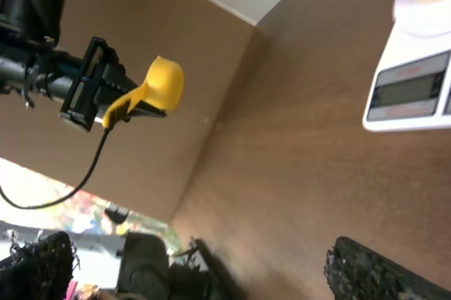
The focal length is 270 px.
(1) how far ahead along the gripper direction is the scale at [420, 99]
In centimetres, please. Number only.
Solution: 15.6
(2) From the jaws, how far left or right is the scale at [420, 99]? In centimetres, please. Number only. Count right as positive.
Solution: +18.4
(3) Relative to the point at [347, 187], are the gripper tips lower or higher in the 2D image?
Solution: lower
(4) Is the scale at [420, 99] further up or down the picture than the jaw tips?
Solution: up
